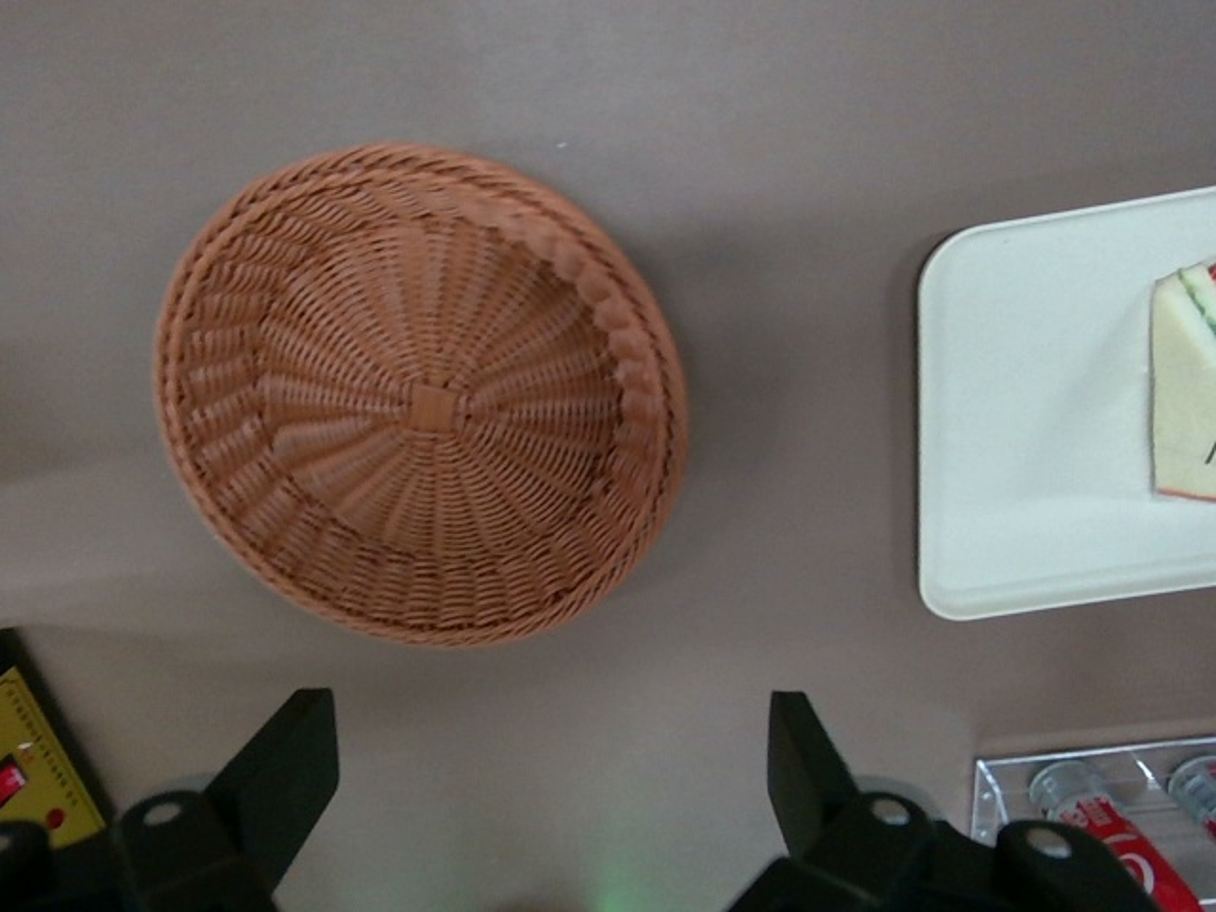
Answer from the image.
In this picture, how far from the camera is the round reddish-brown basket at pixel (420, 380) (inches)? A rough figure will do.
Its depth is about 17in.
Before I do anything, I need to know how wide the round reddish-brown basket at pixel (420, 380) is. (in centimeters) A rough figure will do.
Roughly 29cm.
